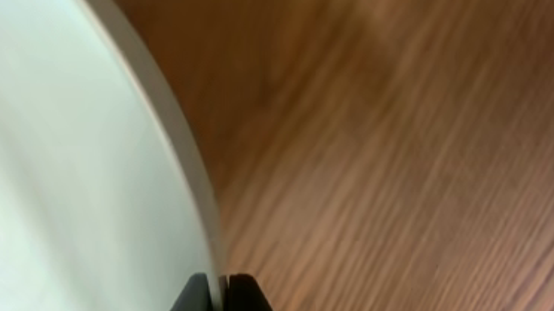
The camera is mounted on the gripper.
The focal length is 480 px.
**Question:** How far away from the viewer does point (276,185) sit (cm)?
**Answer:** 27.6

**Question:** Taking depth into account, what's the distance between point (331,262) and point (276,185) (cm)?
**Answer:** 5.3

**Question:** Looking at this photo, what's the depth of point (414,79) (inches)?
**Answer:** 10.0

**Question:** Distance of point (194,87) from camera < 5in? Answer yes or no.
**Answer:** no

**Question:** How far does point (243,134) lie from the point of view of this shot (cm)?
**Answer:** 27.2

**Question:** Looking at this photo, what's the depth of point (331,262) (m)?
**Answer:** 0.282

